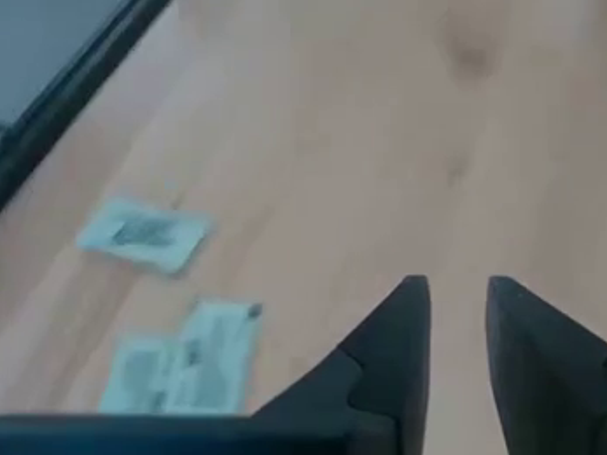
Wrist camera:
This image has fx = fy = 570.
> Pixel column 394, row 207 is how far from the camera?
11.9 in.
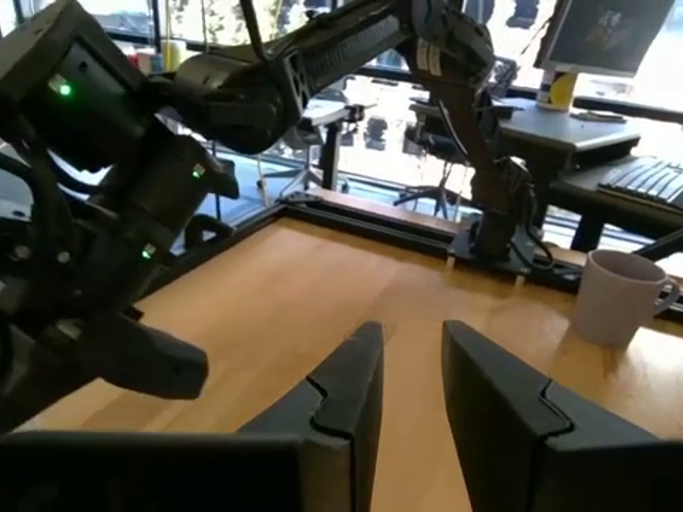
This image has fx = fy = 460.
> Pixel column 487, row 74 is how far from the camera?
18.2 in.
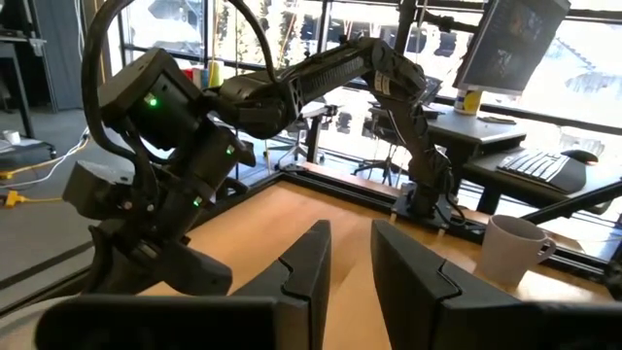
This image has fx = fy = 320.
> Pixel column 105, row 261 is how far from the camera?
10.9 in.
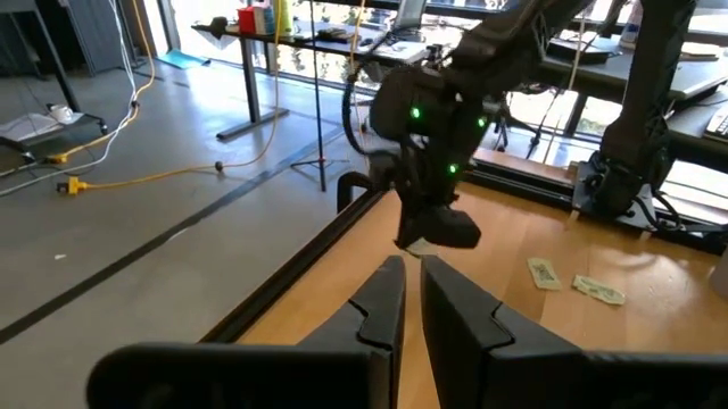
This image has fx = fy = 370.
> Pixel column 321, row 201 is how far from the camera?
88.2 in.
